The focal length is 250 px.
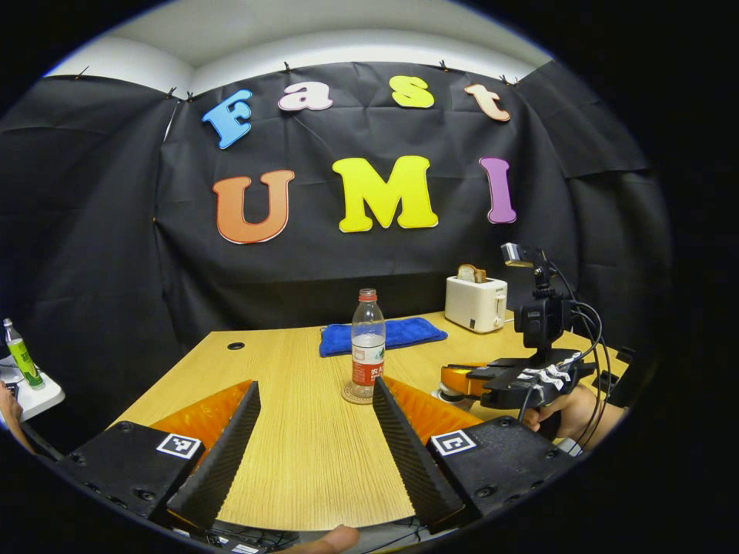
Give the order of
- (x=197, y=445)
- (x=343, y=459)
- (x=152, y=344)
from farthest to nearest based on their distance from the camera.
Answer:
(x=152, y=344) > (x=343, y=459) > (x=197, y=445)

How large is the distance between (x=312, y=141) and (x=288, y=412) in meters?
0.909

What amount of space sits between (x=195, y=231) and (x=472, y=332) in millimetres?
957

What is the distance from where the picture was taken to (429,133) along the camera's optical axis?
0.773m

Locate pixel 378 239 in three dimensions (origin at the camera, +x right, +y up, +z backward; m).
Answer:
(0.031, 0.138, -0.796)

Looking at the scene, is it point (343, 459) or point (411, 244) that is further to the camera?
point (411, 244)

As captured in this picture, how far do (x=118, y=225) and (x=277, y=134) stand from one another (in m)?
0.683

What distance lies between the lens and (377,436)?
276 mm

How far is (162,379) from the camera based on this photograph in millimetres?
342

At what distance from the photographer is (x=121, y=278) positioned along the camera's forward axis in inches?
18.77

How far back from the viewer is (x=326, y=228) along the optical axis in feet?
2.547

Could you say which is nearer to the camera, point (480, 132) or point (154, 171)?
point (154, 171)

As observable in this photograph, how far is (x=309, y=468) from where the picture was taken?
0.204 metres

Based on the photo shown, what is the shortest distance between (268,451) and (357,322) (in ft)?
0.857

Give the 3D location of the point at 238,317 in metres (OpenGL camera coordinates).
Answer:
(-0.446, -0.159, -0.746)

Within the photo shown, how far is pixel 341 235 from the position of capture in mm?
783

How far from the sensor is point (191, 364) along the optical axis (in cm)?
44.7

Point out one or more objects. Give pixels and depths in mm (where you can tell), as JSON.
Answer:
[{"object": "round coaster", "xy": [356, 398], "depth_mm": 373}, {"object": "white toaster", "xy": [476, 304], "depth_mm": 640}, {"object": "clear water bottle", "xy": [367, 338]}, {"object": "white teapot", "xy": [441, 397]}, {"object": "wooden table", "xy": [290, 461], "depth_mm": 214}, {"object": "green bottle", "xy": [21, 358]}]
